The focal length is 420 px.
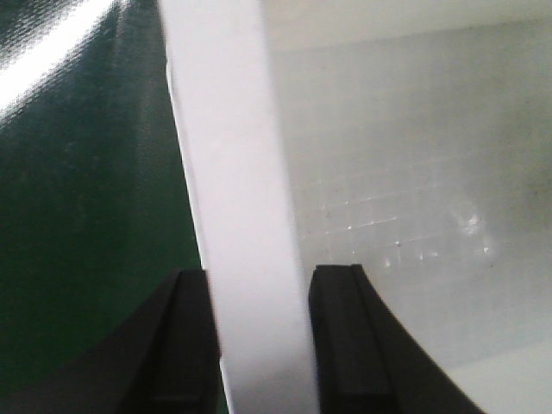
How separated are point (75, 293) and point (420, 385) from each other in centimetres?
30.2

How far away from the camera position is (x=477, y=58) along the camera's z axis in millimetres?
315

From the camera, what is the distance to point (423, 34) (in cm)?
30.8

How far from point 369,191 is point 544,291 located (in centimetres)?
17.2

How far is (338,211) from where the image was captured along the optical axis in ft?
1.018

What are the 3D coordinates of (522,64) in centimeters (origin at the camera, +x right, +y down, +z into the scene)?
(19.3, -9.3, 32.2)

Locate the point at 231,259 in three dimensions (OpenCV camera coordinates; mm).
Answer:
(-6, 13, 80)

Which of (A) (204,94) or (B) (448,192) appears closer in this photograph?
(A) (204,94)

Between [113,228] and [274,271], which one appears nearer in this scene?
[274,271]

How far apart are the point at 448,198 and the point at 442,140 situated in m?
0.044

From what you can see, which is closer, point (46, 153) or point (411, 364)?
point (411, 364)

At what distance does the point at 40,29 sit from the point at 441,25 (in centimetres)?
29.3

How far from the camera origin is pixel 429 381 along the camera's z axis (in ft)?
0.236

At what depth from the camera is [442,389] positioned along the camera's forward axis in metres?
0.071

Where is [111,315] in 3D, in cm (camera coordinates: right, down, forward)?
(-11.4, 9.4, 31.8)

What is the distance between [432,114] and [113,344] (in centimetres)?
29.0

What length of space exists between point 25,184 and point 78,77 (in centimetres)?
8.8

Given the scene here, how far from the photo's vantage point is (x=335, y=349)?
0.260 feet

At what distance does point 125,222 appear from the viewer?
0.318 metres

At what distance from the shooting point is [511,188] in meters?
0.327

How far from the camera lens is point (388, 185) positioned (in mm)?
310
